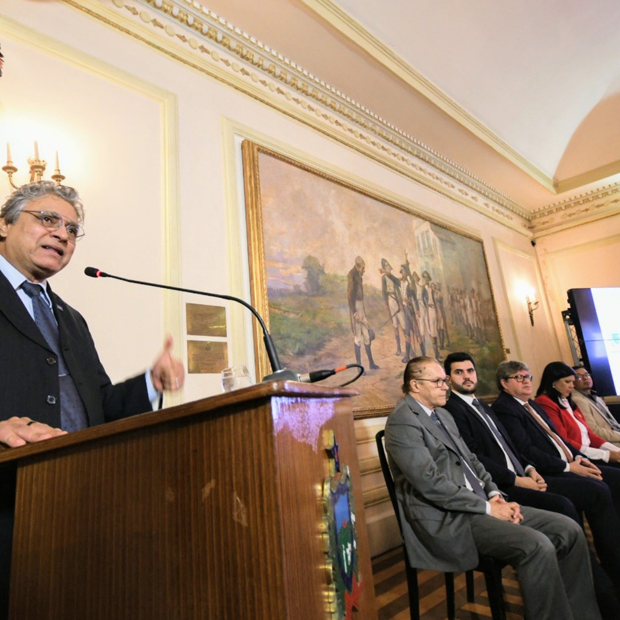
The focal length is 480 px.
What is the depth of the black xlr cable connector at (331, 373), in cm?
138.5
